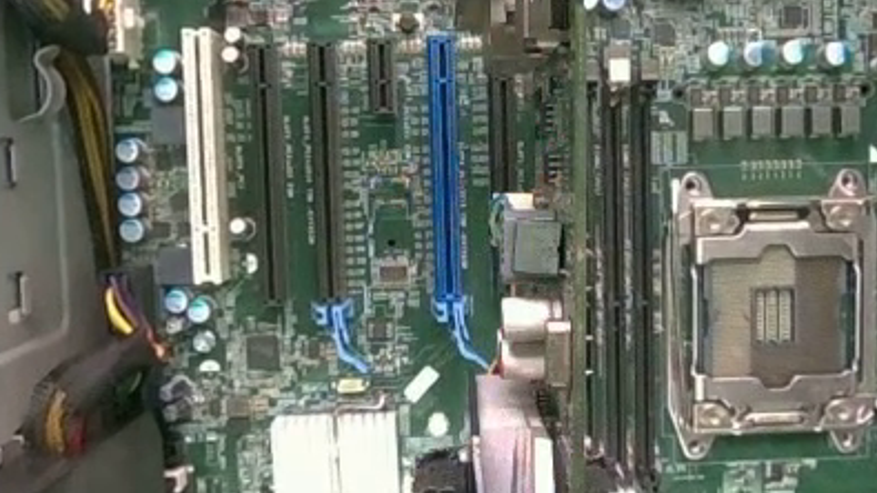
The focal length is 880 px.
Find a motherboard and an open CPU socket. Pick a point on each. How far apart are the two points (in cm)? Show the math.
Motherboard: pixel (376, 223), depth ≈ 30.7 cm
Open CPU socket: pixel (771, 300), depth ≈ 31.0 cm
Difference across the image ≈ 14.2 cm
Depth difference = 31.0 - 30.7 = 0.3 cm
Total distance = √(difference across the image² + depth difference²) = √(14.2² + 0.3²) = 14.2 cm
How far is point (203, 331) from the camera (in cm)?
30.7
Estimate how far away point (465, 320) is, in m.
0.308
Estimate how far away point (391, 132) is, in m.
0.305
